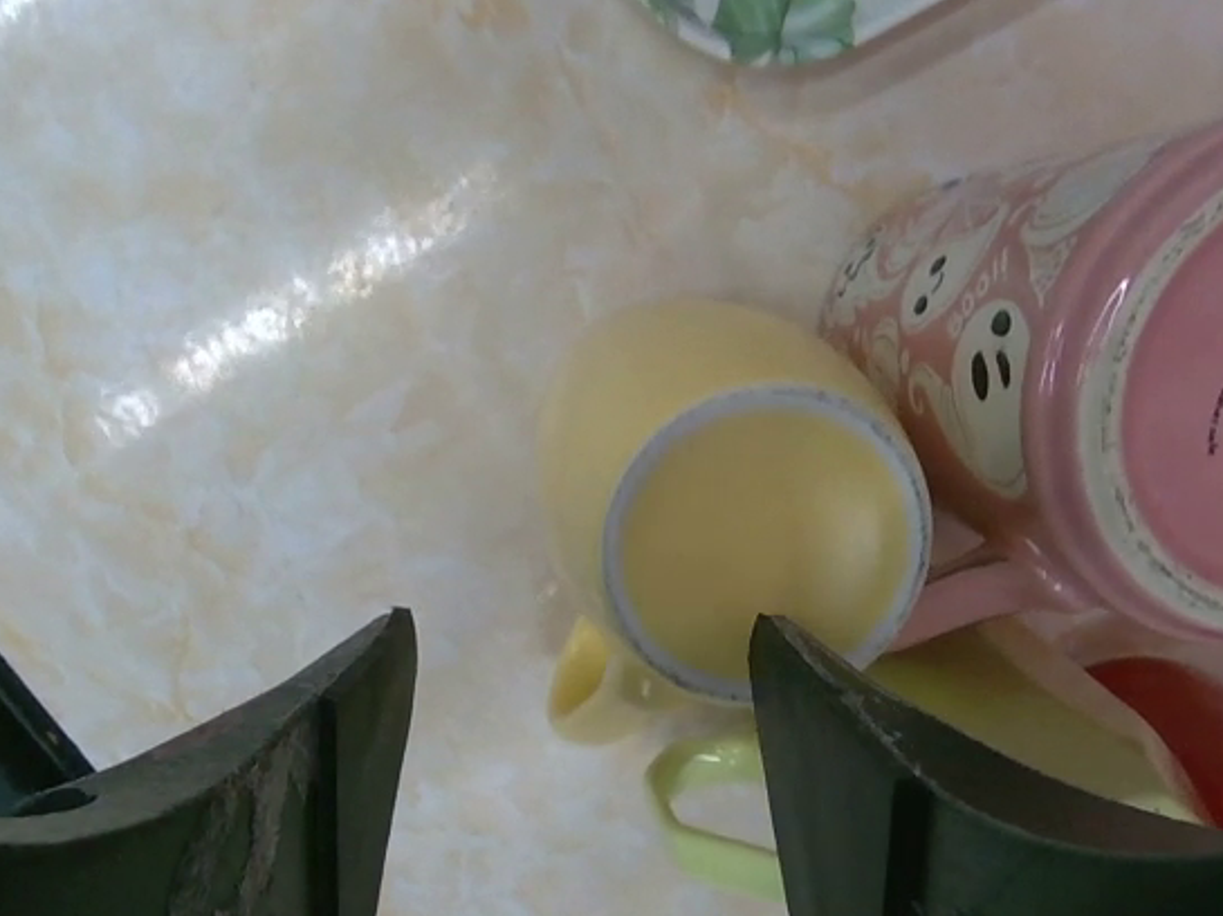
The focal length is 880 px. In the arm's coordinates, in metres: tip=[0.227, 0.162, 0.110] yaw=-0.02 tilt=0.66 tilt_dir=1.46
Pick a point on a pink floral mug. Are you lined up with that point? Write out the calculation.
Pink floral mug: at (1087, 333)
Going straight down, the gripper lands at: (582, 627)
Error right in the image ≈ 0.072 m
Error up in the image ≈ 0.051 m
Image right, in the arm's axes = (cos(yaw), sin(yaw)) = (cos(-0.02), sin(-0.02)) = (1.000, -0.020)
Image up, in the arm's axes = (-sin(yaw), cos(yaw)) = (0.020, 1.000)
Move = error right × image right + error up × image up = 0.072 × (1.000, -0.020) + 0.051 × (0.020, 1.000) = (0.073, 0.050) m
Target = tip + move = (0.227, 0.162) + (0.073, 0.050) = (0.300, 0.212) m
Distance to move = √(0.073² + 0.050²) = 0.088 m
Lined up (within 0.02 m)? 0.088 ≥ 0.02, so no
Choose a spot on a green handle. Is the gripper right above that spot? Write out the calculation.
Green handle: at (723, 860)
Going straight down, the gripper lands at: (582, 627)
Error right in the image ≈ 0.035 m
Error up in the image ≈ -0.071 m
Image right, in the arm's axes = (cos(yaw), sin(yaw)) = (cos(-0.02), sin(-0.02)) = (1.000, -0.020)
Image up, in the arm's axes = (-sin(yaw), cos(yaw)) = (0.020, 1.000)
Move = error right × image right + error up × image up = 0.035 × (1.000, -0.020) + (-0.071) × (0.020, 1.000) = (0.034, -0.072) m
Target = tip + move = (0.227, 0.162) + (0.034, -0.072) = (0.261, 0.090) m
Distance to move = √(0.034² + (-0.072)²) = 0.080 m
Lined up (within 0.02 m)? 0.080 ≥ 0.02, so no
